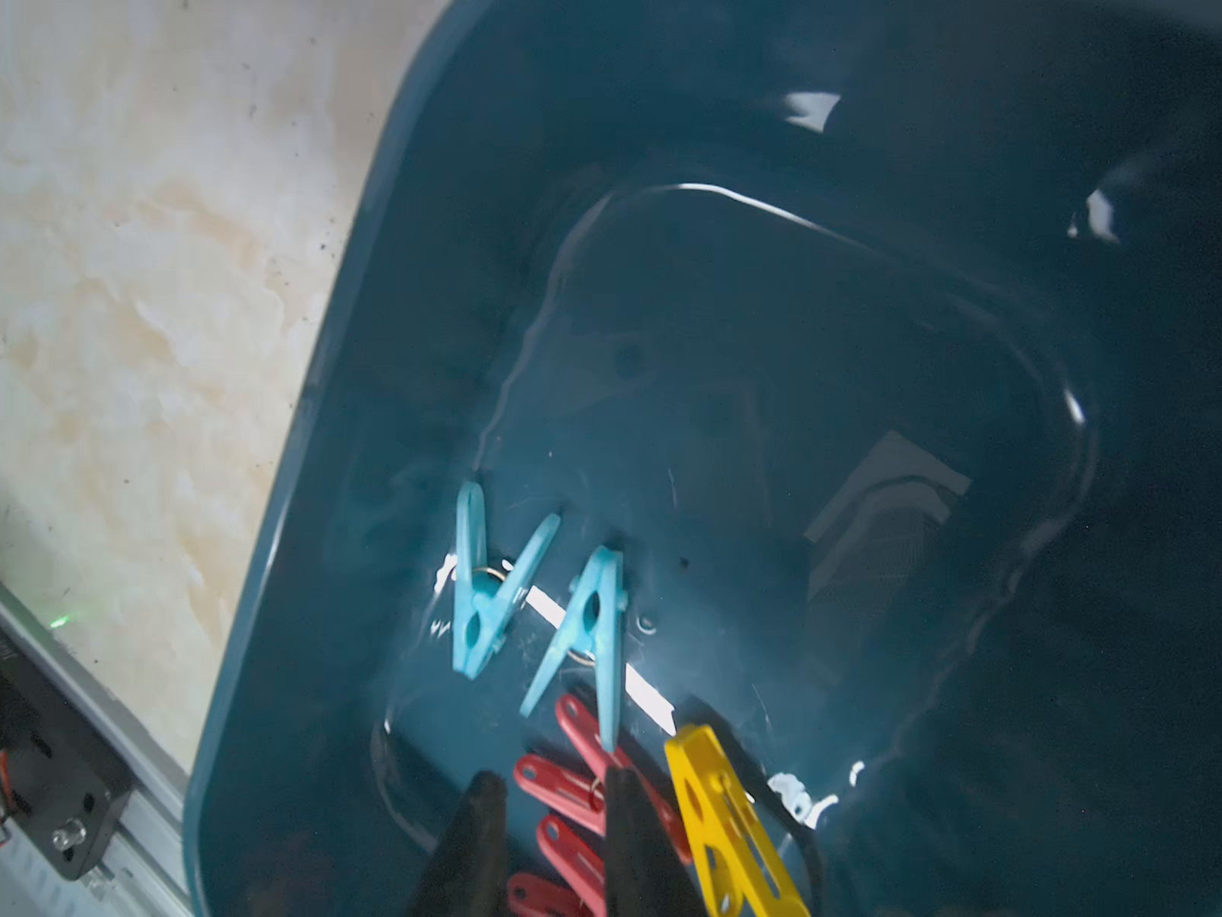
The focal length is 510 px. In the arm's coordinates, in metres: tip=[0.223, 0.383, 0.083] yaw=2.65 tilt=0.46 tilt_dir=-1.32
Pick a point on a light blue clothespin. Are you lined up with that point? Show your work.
Light blue clothespin: at (585, 635)
Spot straight below the gripper: (621, 642)
Error right in the image ≈ -0.010 m
Error up in the image ≈ 0.000 m
Image right, in the arm's axes = (cos(yaw), sin(yaw)) = (cos(2.65), sin(2.65)) = (-0.882, 0.472)
Image up, in the arm's axes = (-sin(yaw), cos(yaw)) = (-0.472, -0.882)
Move = error right × image right + error up × image up = -0.010 × (-0.882, 0.472) + 0.000 × (-0.472, -0.882) = (0.009, -0.005) m
Target = tip + move = (0.223, 0.383) + (0.009, -0.005) = (0.232, 0.378) m
Length of the move = √(0.009² + (-0.005)²) = 0.010 m
Lined up (within 0.02 m)? 0.010 < 0.02, so yes
